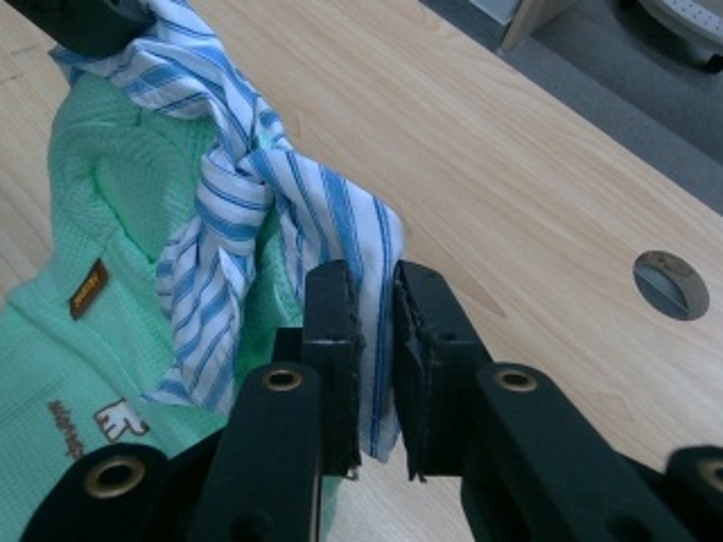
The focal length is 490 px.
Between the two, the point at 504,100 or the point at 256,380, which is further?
the point at 504,100

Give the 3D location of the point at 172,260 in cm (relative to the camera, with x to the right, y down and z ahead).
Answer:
(-4.4, -0.2, 11.1)

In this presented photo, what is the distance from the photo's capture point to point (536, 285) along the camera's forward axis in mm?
295

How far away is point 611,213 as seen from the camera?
0.335 metres

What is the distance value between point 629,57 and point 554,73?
0.264 metres

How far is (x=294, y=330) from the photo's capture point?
8.3 centimetres

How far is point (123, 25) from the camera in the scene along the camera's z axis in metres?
0.098

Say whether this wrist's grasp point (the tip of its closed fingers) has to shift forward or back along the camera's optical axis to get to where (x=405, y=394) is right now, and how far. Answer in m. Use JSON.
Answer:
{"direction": "back", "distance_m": 0.029}

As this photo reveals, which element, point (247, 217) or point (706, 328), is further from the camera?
point (706, 328)

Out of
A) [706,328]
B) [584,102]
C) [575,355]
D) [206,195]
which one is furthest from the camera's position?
[584,102]

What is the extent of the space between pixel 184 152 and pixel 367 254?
61 millimetres

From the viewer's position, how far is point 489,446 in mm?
65

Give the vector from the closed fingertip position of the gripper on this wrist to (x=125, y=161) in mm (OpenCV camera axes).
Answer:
(-68, -37, 22)

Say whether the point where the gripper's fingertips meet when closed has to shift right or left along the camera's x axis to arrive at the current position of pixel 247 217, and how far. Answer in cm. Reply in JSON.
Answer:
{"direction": "left", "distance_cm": 2.4}

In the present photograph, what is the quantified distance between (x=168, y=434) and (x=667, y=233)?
0.325 m

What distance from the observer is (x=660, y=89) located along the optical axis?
1340mm

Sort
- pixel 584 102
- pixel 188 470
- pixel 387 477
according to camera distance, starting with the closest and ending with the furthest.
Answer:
1. pixel 188 470
2. pixel 387 477
3. pixel 584 102

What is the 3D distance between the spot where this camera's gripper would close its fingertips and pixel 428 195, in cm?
21.1

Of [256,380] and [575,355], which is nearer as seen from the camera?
[256,380]

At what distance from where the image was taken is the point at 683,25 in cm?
139.9

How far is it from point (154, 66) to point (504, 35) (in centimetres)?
137.4

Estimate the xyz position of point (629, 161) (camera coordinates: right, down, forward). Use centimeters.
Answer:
(19.1, -7.9, 36.3)

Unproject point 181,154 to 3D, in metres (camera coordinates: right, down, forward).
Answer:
(-0.045, -0.029, 0.120)

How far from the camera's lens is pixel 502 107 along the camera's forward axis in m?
0.367

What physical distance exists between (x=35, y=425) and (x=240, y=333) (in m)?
0.162

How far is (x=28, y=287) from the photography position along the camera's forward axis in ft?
0.746
